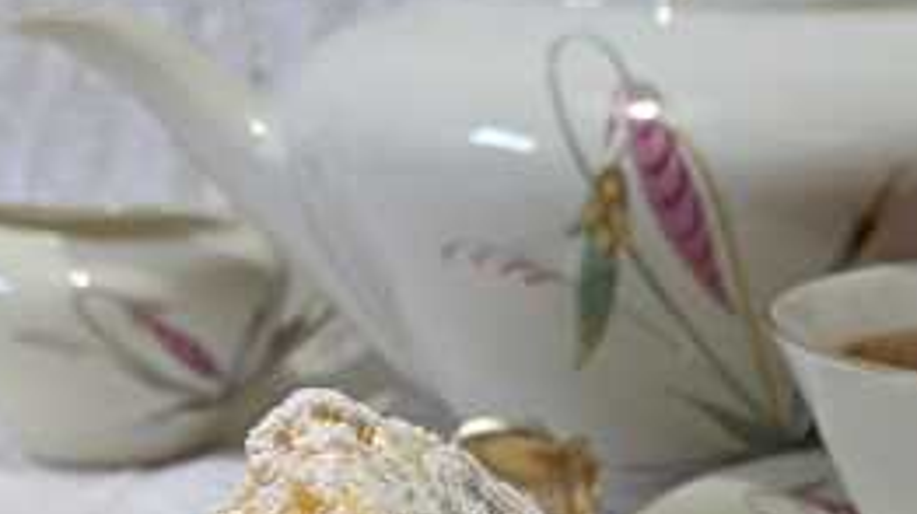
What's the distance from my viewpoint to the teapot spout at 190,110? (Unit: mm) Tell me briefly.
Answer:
The camera is separated from the teapot spout at 190,110 by 575 mm.
